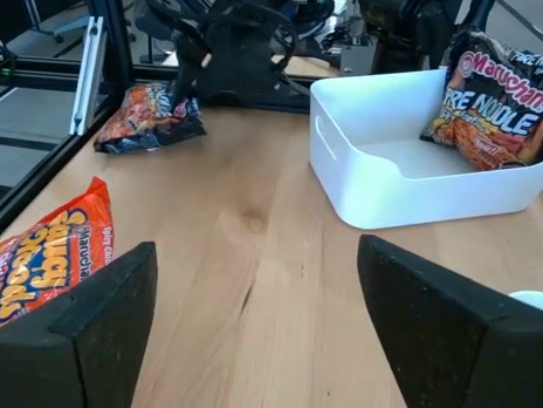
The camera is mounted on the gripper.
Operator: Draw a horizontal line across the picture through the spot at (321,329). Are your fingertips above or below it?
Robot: Above.
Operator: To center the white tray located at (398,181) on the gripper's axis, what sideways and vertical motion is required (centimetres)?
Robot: Right: 12.6 cm / down: 3.4 cm.
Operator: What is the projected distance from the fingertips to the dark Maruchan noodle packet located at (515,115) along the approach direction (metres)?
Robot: 0.221 m.
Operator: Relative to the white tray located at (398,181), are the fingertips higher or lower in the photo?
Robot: Lower.
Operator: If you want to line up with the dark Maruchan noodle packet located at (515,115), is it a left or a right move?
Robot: Right.
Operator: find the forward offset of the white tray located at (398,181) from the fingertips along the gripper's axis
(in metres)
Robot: 0.173 m.
